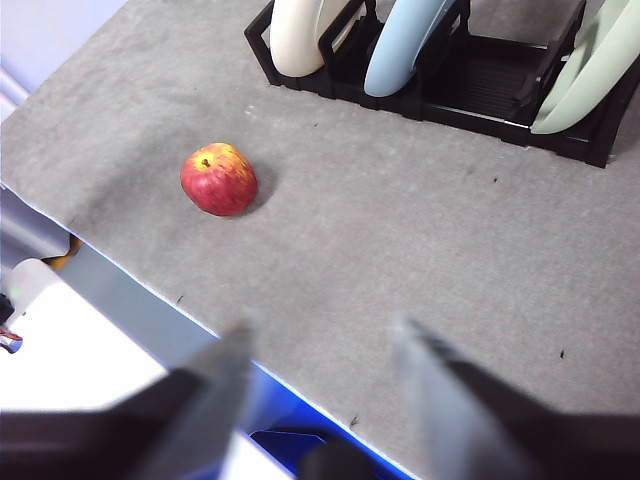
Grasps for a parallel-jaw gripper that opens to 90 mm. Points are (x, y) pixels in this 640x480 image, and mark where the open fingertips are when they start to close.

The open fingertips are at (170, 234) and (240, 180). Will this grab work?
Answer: No

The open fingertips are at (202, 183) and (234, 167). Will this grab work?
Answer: No

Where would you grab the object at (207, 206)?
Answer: [[186, 208], [254, 155]]

